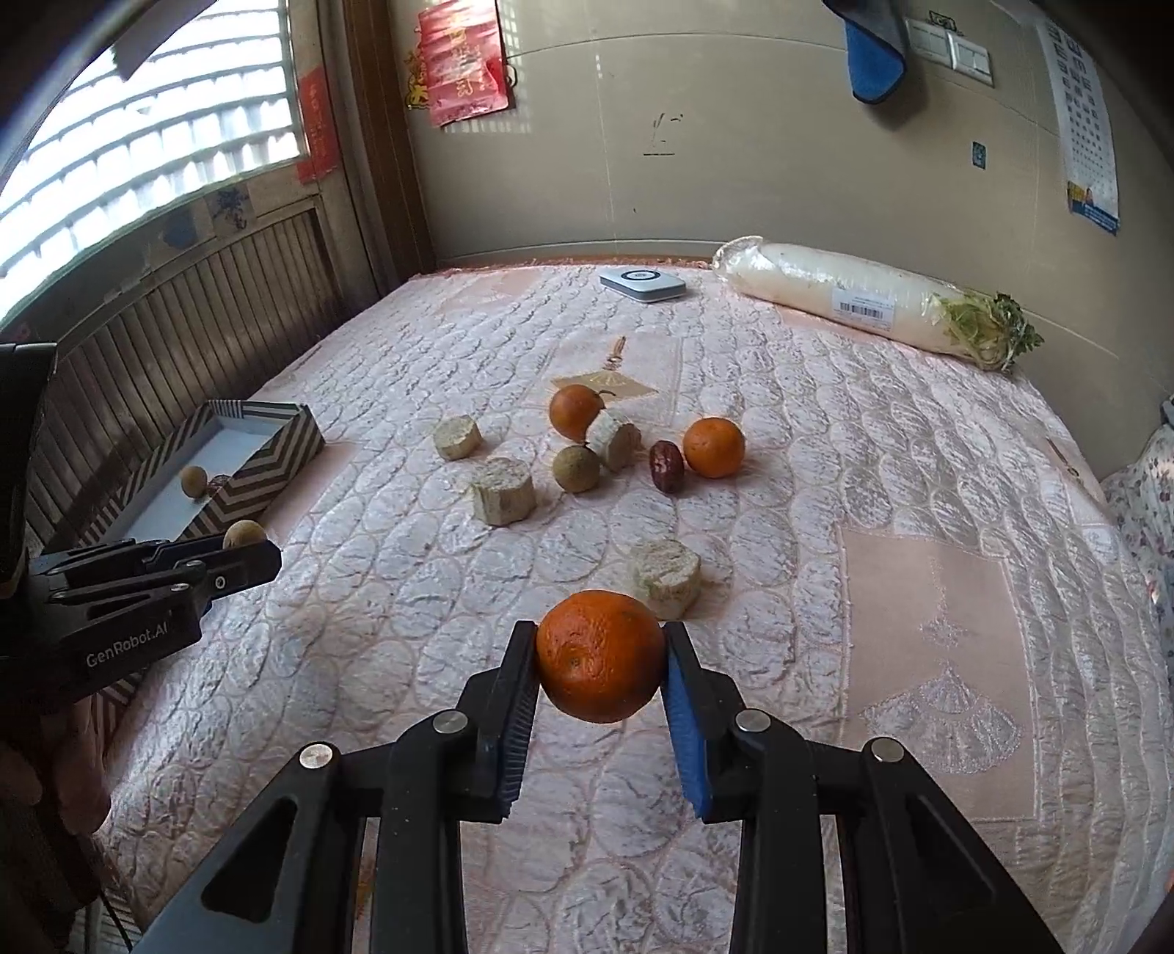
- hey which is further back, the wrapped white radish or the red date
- Looks like the wrapped white radish.
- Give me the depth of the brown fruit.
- It's about 218 mm away.
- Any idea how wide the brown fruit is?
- Looks like 25 mm.
